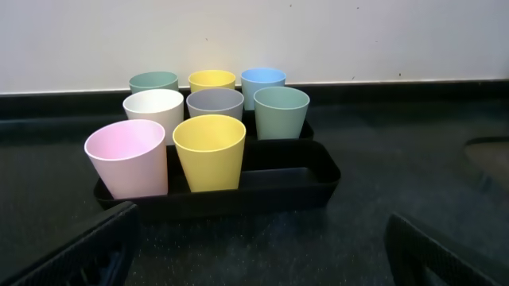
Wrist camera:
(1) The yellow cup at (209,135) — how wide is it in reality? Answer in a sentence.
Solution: The span of the yellow cup at (209,135) from edge to edge is 63 millimeters.
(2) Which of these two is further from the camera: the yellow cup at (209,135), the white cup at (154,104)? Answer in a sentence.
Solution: Between the yellow cup at (209,135) and the white cup at (154,104), the one lying at greater depth is the white cup.
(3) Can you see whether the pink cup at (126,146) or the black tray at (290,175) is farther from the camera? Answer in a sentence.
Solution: Measured from the camera, the farther of the pink cup at (126,146) and the black tray at (290,175) is the black tray.
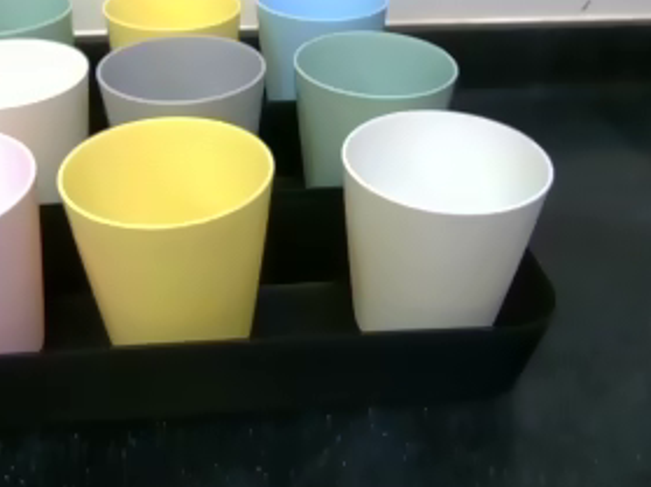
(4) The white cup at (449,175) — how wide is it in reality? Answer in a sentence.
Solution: The span of the white cup at (449,175) from edge to edge is 66 millimeters.
